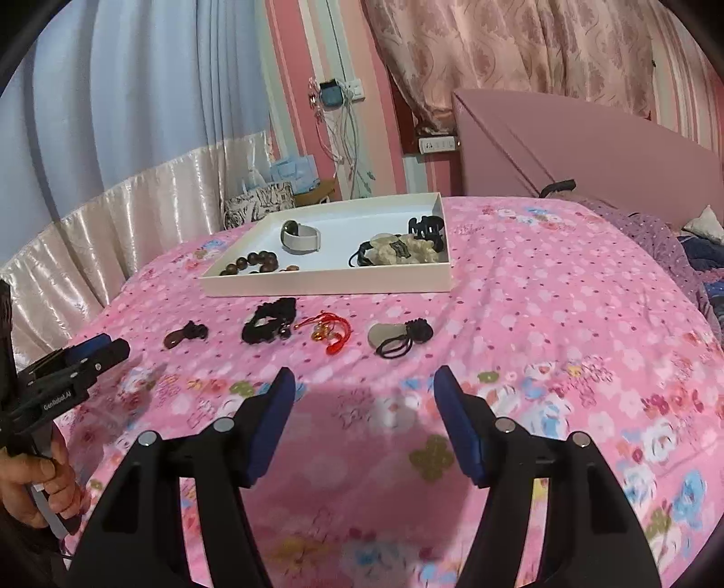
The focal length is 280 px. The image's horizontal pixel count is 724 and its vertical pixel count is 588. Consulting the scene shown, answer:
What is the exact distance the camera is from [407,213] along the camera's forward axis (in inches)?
18.30

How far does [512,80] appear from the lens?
0.726m

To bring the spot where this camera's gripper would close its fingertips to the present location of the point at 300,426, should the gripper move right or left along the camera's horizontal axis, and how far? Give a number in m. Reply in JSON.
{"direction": "left", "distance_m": 0.044}

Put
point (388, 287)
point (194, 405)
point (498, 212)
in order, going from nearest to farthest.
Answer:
point (194, 405), point (388, 287), point (498, 212)

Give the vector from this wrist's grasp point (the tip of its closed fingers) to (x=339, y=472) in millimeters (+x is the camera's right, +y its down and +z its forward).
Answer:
(-15, 69, 15)

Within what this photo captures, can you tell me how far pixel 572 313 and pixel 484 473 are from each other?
0.220 meters

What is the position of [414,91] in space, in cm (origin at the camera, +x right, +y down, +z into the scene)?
(19.5, -76.9, 82.2)

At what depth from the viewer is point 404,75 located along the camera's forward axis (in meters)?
0.780

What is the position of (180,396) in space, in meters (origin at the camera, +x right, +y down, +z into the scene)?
(-0.173, 0.095, 0.211)

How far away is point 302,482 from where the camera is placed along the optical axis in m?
0.140

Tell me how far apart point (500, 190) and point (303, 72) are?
933 mm

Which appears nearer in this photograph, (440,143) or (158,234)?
(158,234)

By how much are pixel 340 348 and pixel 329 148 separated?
3.539 feet

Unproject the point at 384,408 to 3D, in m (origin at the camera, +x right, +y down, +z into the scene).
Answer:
(0.015, 0.076, 0.180)

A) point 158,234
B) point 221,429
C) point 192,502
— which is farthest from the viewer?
point 158,234

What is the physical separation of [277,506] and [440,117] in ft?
3.993

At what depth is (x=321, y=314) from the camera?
0.285 m

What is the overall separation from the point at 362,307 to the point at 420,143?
946 mm

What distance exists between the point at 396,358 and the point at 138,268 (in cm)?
71.5

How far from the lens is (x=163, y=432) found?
6.92 inches

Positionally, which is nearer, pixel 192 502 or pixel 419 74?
pixel 192 502

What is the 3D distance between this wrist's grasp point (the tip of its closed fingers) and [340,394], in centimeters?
7.8

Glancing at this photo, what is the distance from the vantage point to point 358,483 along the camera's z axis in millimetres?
136

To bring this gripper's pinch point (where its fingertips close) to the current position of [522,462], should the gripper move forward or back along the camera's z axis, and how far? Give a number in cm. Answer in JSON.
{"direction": "back", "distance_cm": 7.4}

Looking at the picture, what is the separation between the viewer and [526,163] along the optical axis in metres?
0.830

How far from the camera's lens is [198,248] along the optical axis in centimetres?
49.9
